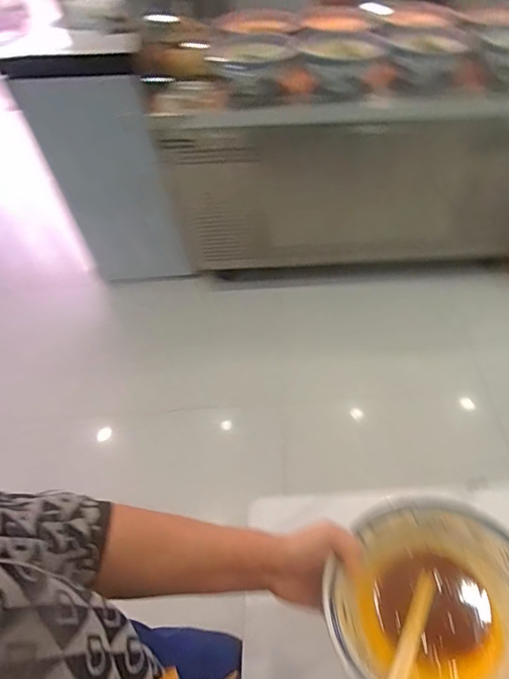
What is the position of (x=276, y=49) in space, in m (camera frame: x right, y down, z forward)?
(0.098, -0.919, 1.553)

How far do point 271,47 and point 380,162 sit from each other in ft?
1.771

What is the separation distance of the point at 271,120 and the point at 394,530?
1558 mm

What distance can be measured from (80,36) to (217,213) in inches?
30.58

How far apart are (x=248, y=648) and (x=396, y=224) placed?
5.686 ft

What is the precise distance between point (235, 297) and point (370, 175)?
0.847 metres

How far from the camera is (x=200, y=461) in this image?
5.951ft

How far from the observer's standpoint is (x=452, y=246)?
1.850 m

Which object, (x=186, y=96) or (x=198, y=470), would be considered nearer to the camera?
(x=186, y=96)

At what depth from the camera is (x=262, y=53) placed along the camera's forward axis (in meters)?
1.540

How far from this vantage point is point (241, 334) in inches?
95.10

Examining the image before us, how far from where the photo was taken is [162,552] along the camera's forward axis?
1.226 feet

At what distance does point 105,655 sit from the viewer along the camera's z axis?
0.774 ft

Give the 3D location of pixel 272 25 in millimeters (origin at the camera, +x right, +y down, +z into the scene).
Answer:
(83, -980, 1543)

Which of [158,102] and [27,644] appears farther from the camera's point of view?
[158,102]

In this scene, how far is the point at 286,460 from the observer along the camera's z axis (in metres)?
1.927

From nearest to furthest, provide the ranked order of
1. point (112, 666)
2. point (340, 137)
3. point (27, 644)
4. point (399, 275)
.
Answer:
point (27, 644) < point (112, 666) < point (340, 137) < point (399, 275)

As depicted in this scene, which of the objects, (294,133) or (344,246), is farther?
(344,246)

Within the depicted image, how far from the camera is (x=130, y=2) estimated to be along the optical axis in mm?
1843

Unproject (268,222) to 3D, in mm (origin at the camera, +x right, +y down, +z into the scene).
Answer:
(86, -480, 1965)

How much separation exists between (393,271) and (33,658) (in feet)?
6.483

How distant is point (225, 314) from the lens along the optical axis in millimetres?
2336

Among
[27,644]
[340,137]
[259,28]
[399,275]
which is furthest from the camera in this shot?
[399,275]
